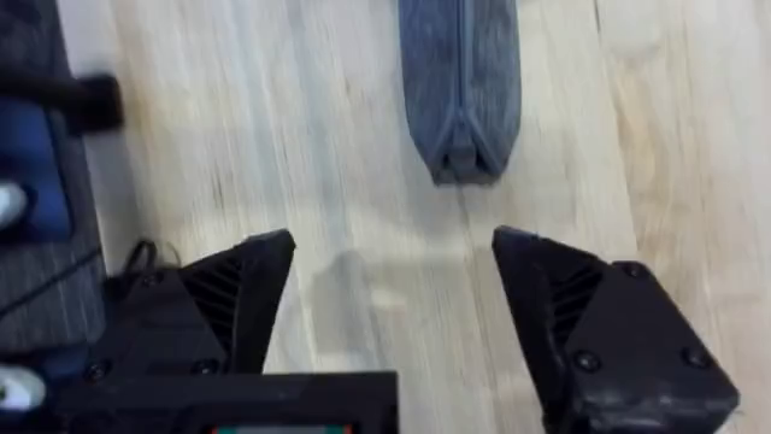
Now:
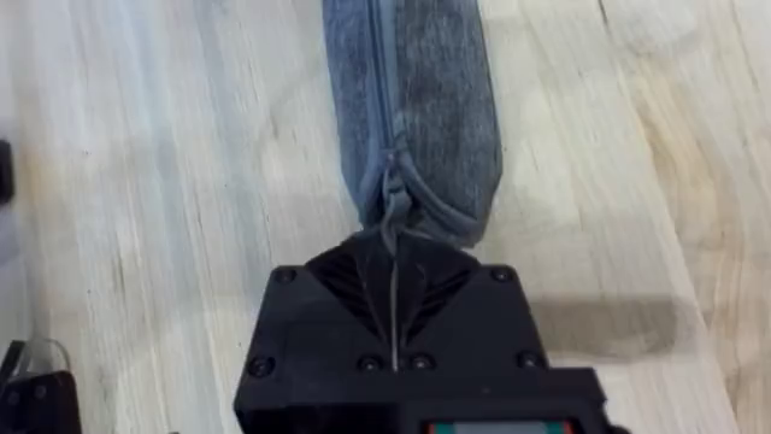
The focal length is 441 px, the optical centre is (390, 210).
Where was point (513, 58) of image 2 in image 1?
[531, 50]
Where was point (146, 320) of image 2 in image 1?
[241, 227]
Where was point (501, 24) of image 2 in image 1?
[526, 24]
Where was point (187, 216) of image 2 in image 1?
[275, 150]
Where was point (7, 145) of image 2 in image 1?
[116, 81]
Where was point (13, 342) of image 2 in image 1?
[138, 239]
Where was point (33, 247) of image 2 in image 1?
[143, 167]
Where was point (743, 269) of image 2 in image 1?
[665, 211]
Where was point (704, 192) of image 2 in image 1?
[648, 158]
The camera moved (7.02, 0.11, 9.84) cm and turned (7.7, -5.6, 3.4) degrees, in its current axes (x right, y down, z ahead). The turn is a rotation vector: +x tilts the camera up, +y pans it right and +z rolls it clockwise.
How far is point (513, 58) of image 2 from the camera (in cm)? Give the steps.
Same point in image 1: (531, 50)
Lens distortion: small
Corrected for the turn = (531, 50) rotated by (-7.7, 5.6, -3.4) degrees = (565, 101)
Parallax in x = 565 - 513 = 52 px
Pixels from centre = 565 - 390 = 175 px
Depth = (focal length * move right - pixels from centre * move ahead) / parallax = (441 * 7.02 - 175 * 9.84) / 52 = (3095.82 - 1722) / 52 = 1373.82 / 52 = 26.4 cm
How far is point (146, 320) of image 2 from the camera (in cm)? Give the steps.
Same point in image 1: (241, 227)
Lens distortion: small
Corrected for the turn = (241, 227) rotated by (-7.7, 5.6, -3.4) degrees = (289, 293)
Parallax in x = 289 - 146 = 143 px
Pixels from centre = 289 - 390 = -101 px
Depth = (focal length * move right - pixels from centre * move ahead) / parallax = (441 * 7.02 - (-101) * 9.84) / 143 = (3095.82 - (-993.84)) / 143 = 4089.66 / 143 = 28.6 cm
